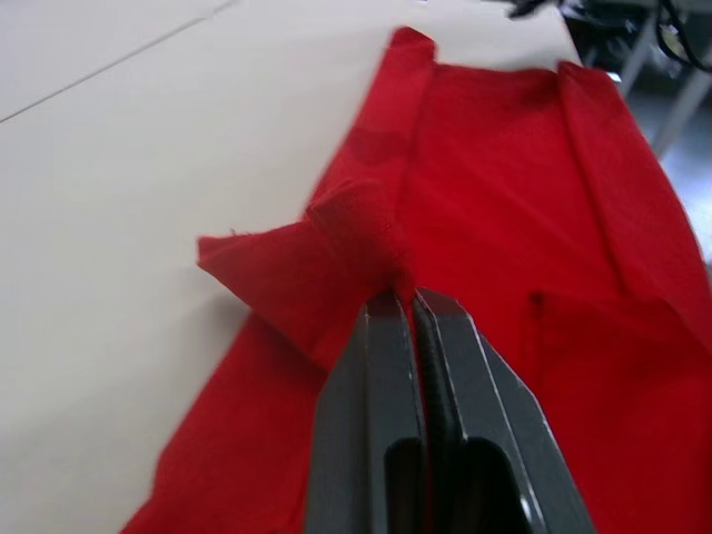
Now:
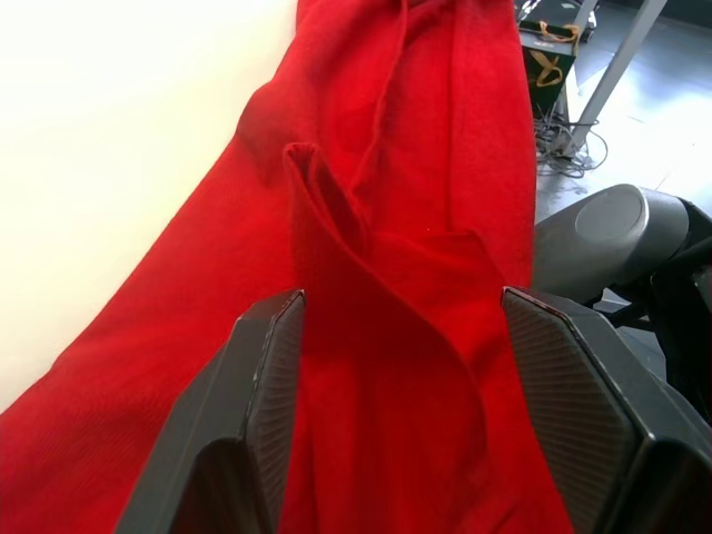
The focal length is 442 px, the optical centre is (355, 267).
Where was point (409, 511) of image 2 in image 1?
out of view
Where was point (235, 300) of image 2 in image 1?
hidden
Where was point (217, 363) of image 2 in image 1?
on the gripper
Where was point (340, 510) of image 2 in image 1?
out of view
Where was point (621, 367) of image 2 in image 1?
on the gripper
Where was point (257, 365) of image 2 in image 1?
on the gripper
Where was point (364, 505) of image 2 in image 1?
out of view
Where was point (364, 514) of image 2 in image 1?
out of view
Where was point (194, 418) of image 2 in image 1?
on the gripper
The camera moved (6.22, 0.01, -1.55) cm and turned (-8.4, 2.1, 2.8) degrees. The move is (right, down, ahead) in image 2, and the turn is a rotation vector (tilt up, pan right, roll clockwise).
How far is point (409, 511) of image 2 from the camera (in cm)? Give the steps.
Match in image 1: out of view, so can't triangulate
Depth by eye ≈ 10.3 cm
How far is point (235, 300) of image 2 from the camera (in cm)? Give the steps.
Match in image 1: hidden, so can't triangulate
Depth by eye ≈ 12.4 cm
